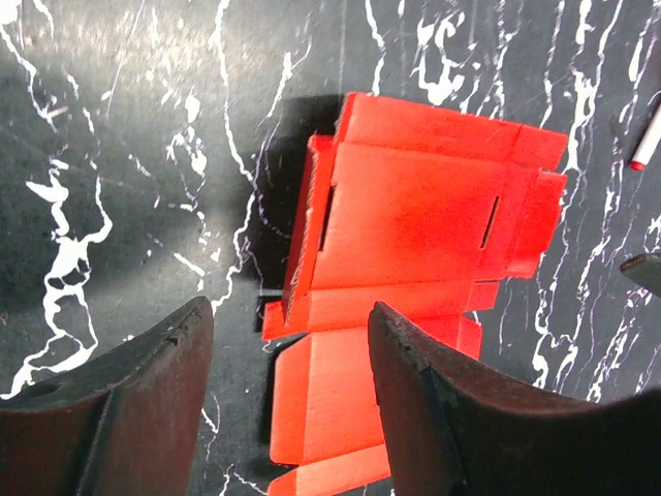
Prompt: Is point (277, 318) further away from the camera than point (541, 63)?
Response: no

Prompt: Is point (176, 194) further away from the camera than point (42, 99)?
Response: yes

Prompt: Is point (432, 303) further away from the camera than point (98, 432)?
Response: yes

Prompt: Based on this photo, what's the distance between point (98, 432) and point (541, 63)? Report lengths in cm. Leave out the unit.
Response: 30.1

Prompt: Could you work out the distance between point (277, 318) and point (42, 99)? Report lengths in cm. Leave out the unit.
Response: 13.6

